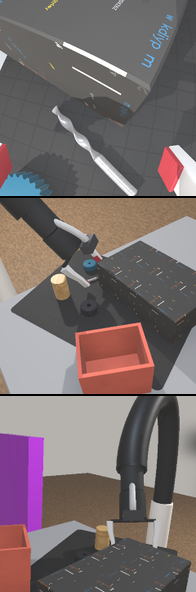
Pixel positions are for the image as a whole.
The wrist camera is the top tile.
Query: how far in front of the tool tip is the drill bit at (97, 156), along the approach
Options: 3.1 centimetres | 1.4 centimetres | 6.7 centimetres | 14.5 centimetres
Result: 1.4 centimetres
